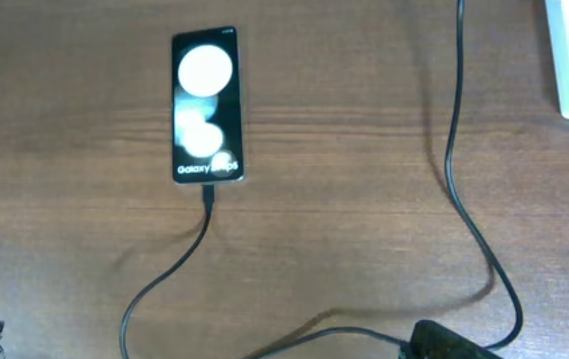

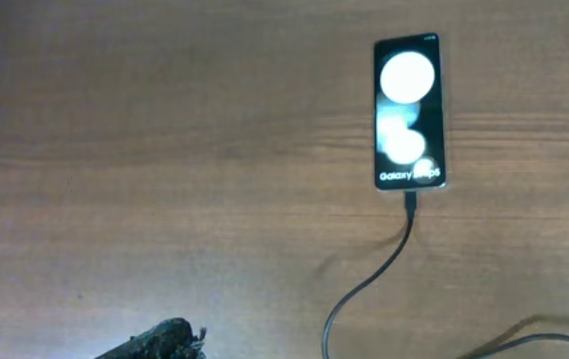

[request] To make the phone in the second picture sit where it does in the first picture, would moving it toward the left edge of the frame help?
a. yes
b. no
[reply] a
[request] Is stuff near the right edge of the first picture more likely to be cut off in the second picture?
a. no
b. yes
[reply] b
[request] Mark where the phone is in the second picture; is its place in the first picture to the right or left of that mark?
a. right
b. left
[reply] b
